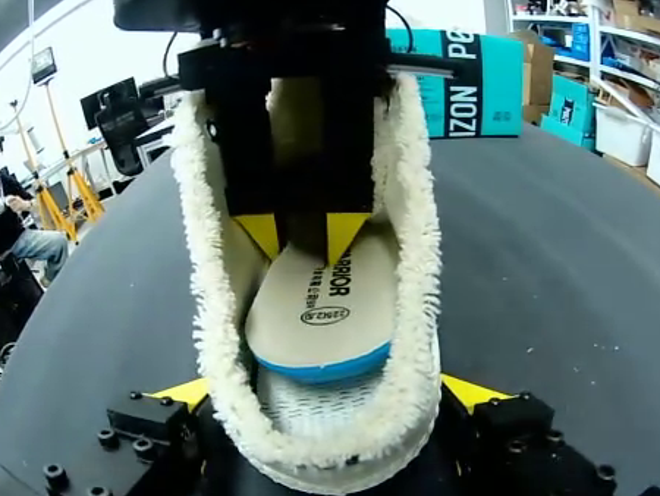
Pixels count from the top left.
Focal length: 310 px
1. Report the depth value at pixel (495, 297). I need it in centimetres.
14 cm
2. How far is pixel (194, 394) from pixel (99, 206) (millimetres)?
3159 mm
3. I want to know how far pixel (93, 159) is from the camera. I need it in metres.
2.53 m
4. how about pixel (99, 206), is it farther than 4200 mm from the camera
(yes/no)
no
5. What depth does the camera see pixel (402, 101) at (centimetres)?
11 cm
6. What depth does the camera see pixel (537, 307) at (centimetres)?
13 cm
